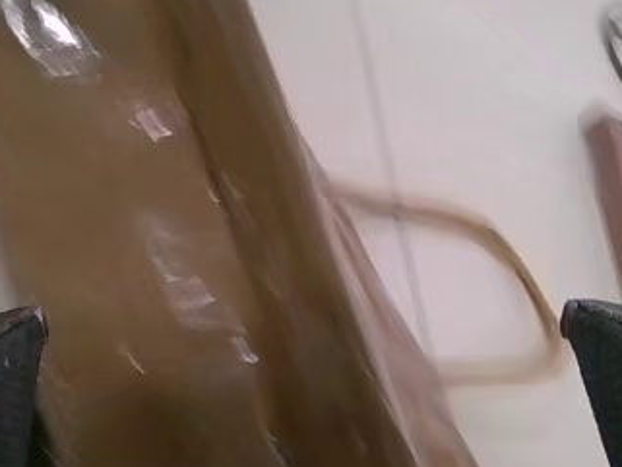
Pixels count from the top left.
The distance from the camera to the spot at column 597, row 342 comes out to 10 cm.
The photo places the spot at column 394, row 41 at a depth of 37 cm.
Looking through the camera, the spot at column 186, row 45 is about 17 cm away.
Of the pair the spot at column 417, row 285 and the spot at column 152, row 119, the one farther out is the spot at column 417, row 285.
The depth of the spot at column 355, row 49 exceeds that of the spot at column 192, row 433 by 19 cm.
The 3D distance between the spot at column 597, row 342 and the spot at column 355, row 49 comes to 26 cm.
